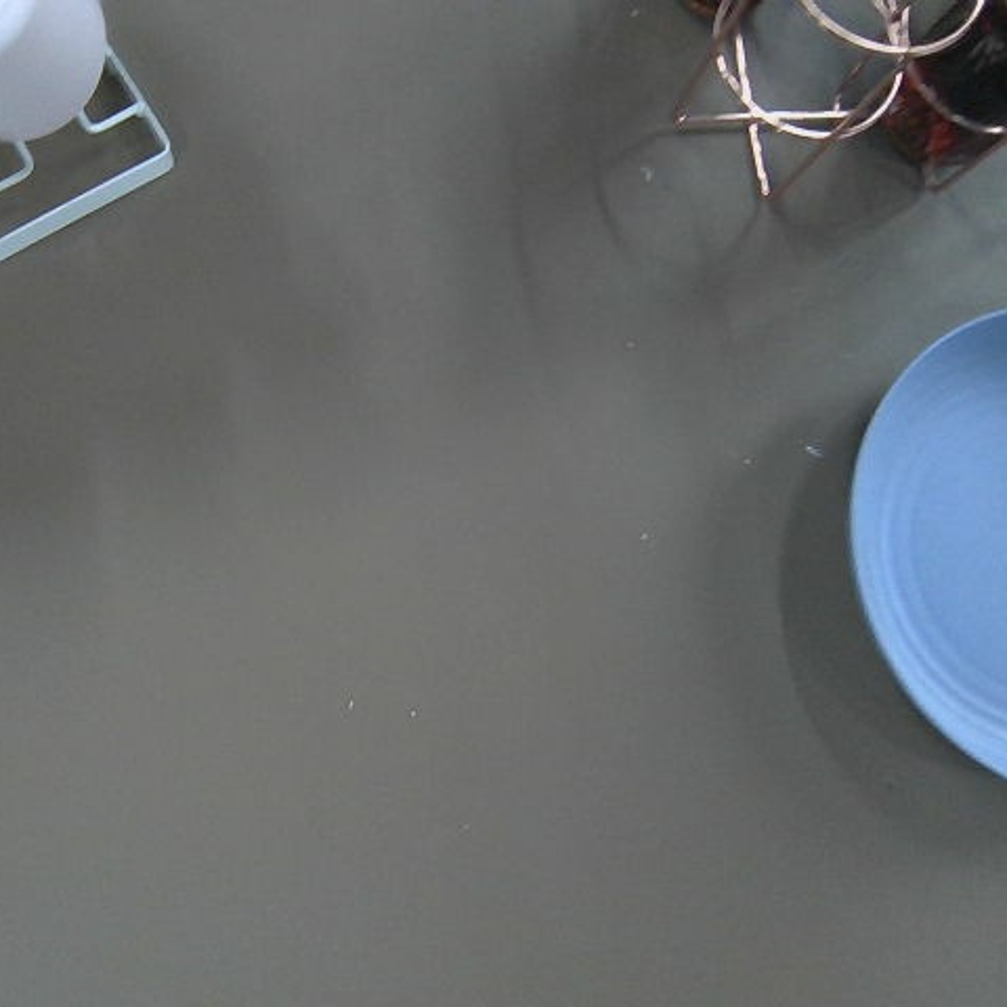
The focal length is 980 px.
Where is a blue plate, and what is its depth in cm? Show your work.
Location: (966, 462)
Endpoints: (963, 326), (963, 750)
Size in pixels = 750 - 326 = 424 px
Physical size ~ 19.3 cm
Depth = focal length * physical size / size in pixels = 980 * 19.3 / 424 = 44.6 cm
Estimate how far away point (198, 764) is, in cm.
40.9
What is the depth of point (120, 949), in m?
0.393
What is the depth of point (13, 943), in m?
0.390
